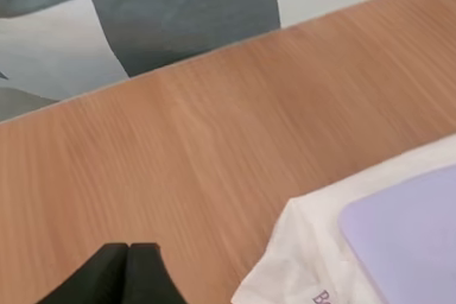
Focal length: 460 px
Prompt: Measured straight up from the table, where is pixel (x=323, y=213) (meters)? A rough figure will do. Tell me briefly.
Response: Its height is 0.06 m.

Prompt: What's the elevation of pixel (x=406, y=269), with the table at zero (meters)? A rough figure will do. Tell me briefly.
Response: Its height is 0.08 m.

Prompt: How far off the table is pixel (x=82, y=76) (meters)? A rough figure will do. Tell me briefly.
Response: It's 0.00 m up.

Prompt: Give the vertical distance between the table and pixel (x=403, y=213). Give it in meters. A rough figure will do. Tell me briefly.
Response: Its height is 0.08 m.

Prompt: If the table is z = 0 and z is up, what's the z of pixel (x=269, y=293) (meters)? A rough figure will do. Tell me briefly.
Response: Its height is 0.03 m.

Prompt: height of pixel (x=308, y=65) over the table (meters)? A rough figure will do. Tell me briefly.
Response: It's 0.00 m up.

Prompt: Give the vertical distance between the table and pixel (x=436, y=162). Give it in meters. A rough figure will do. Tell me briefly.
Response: Its height is 0.07 m.

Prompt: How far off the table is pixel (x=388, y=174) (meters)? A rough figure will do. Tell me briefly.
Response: It's 0.07 m up.

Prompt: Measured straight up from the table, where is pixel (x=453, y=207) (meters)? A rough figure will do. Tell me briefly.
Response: Its height is 0.08 m.

